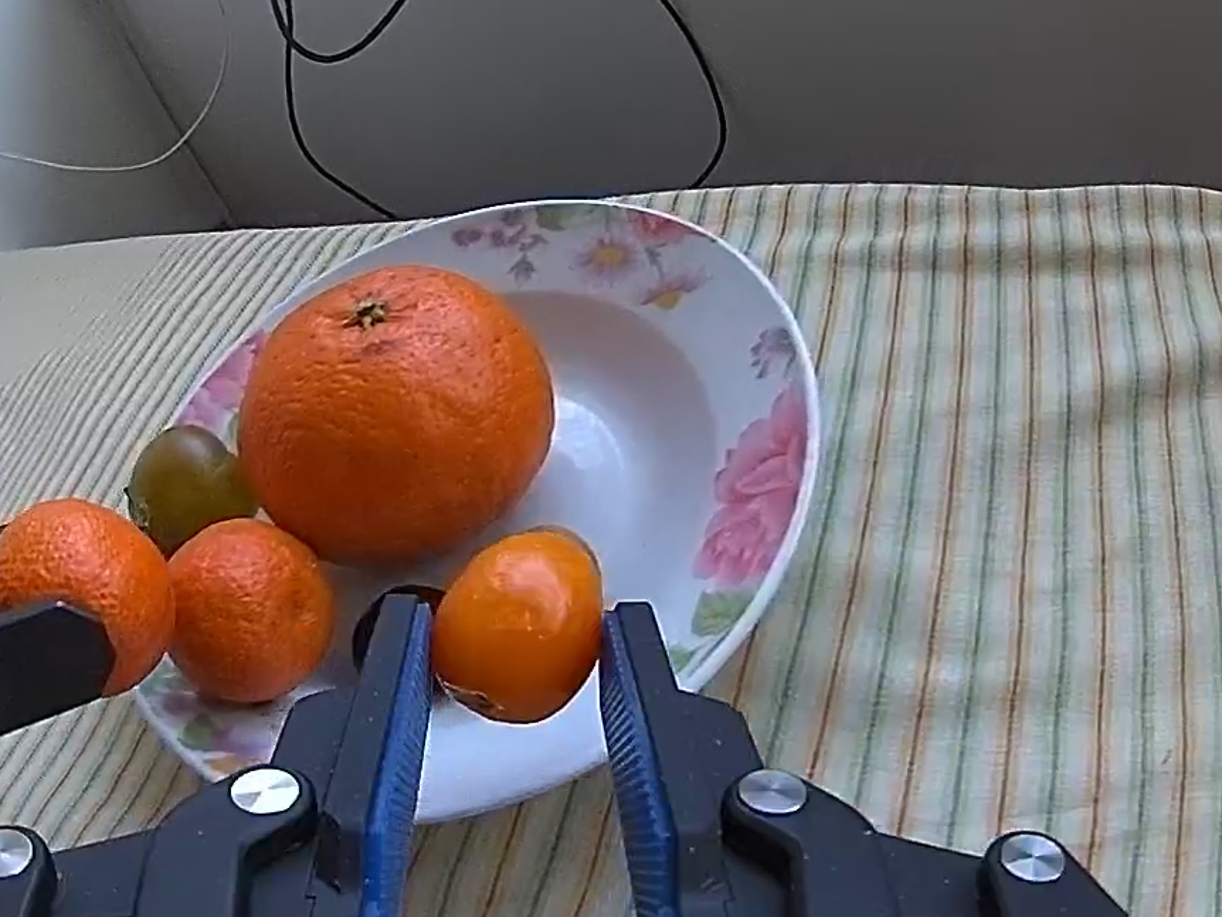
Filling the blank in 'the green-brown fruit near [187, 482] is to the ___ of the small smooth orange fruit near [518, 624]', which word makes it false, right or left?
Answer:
Right.
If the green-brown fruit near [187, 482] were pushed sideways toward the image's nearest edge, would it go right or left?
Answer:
Left.
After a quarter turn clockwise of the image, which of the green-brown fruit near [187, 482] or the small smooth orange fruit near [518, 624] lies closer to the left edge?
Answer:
The small smooth orange fruit.
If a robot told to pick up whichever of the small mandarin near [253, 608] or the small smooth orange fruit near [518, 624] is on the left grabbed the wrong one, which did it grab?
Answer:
The small smooth orange fruit.
